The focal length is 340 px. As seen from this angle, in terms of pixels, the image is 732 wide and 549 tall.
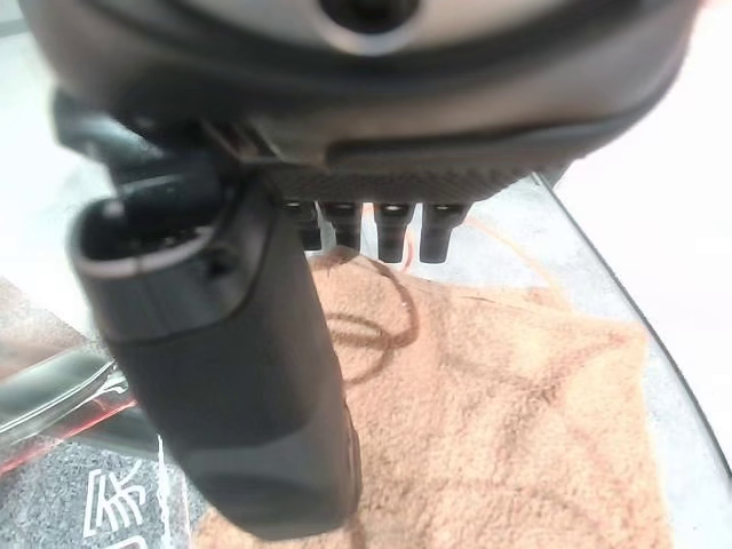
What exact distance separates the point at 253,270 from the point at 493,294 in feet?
0.671

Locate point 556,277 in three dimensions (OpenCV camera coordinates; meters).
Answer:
(0.138, -0.005, 0.249)

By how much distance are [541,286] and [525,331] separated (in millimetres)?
50

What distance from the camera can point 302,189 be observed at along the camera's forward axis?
3.02 inches

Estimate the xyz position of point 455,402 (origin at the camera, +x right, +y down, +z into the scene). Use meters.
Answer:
(0.049, 0.063, 0.185)

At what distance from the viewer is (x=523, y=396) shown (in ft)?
0.610

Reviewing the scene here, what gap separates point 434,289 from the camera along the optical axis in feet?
0.734

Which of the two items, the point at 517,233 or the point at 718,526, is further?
the point at 517,233

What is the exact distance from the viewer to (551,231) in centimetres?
27.7

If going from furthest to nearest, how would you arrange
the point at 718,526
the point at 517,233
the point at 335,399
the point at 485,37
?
the point at 517,233 → the point at 718,526 → the point at 335,399 → the point at 485,37

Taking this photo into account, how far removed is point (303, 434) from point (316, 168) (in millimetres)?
51

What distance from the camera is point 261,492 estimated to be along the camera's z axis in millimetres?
72

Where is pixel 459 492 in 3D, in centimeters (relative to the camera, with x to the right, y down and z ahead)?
(4.4, 9.7, 16.1)

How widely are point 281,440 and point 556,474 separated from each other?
160 mm

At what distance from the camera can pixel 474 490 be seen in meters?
0.162

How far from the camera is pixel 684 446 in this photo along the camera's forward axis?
0.587 ft

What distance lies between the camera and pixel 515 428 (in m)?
0.177

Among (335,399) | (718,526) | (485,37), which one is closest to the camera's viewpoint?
(485,37)

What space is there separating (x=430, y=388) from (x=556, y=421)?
6.5 cm

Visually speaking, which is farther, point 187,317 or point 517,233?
point 517,233

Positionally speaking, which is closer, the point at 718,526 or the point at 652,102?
the point at 652,102

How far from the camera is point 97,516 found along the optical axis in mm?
156

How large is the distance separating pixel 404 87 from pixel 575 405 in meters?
0.199
